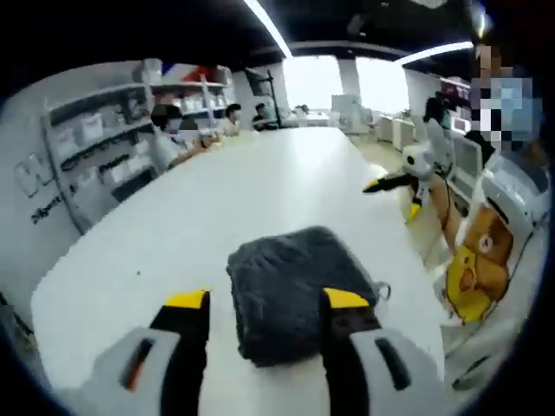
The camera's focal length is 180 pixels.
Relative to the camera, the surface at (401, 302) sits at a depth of 8 in.
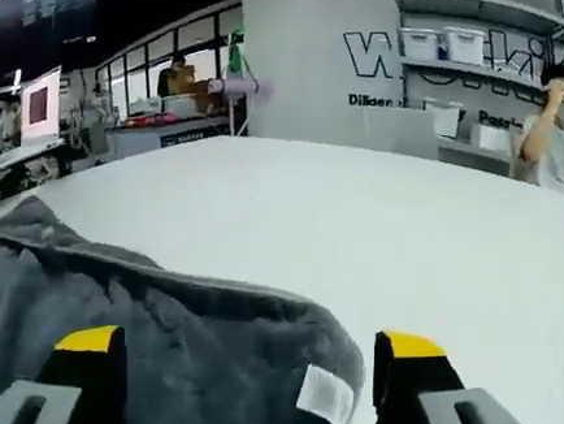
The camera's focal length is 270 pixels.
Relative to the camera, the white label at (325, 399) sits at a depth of 5 in.
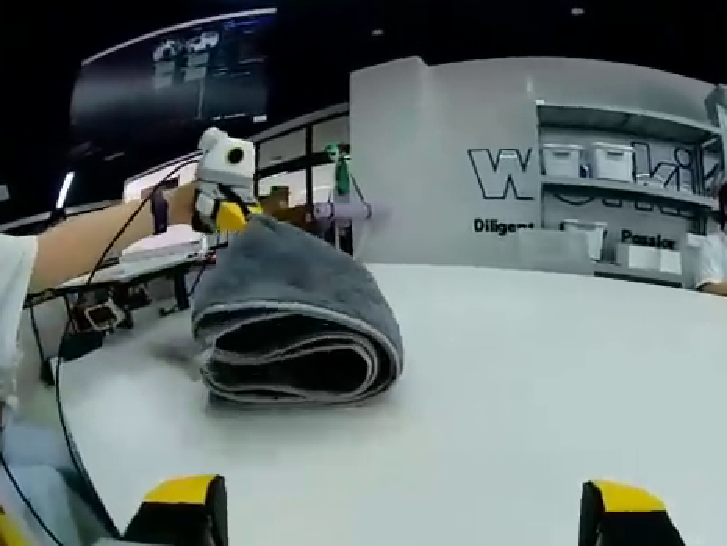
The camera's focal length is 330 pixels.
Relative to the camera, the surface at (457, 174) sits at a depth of 107 in.
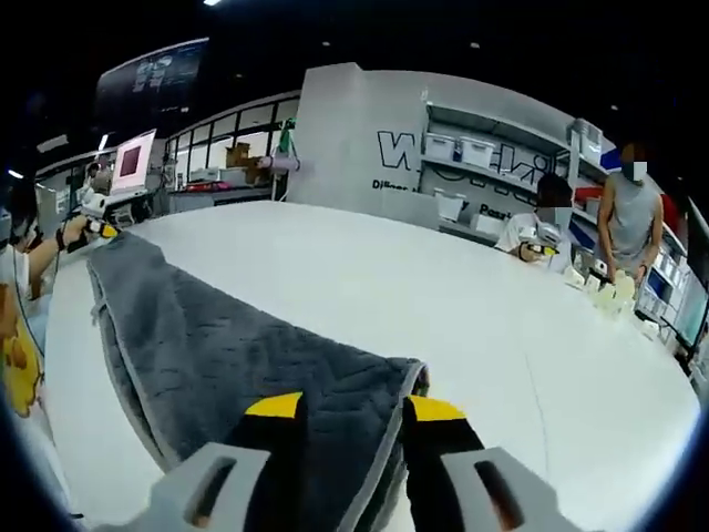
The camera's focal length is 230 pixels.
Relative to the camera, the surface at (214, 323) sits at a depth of 7 in.
